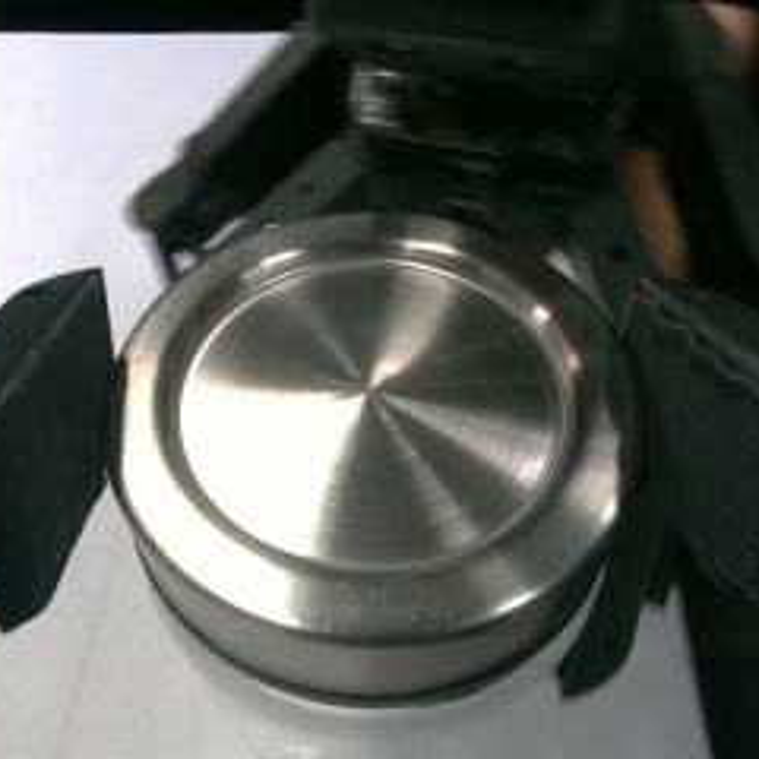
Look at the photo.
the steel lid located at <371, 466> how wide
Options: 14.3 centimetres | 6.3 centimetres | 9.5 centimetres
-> 6.3 centimetres
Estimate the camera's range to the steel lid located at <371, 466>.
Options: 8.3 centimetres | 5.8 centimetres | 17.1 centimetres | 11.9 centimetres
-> 8.3 centimetres
